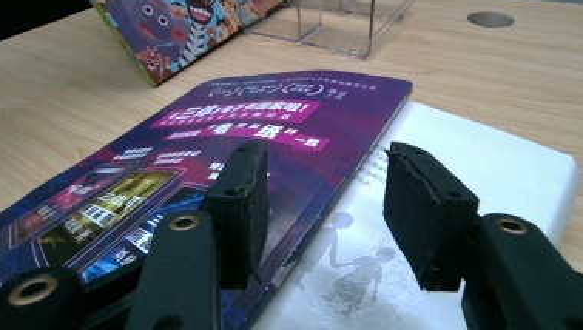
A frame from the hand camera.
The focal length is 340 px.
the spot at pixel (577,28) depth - 0.34 metres.
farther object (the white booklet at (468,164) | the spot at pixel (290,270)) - The white booklet at (468,164).
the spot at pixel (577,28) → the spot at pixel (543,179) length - 0.31 metres.
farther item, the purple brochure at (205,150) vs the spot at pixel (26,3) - The spot at pixel (26,3).
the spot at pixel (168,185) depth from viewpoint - 0.16 metres.
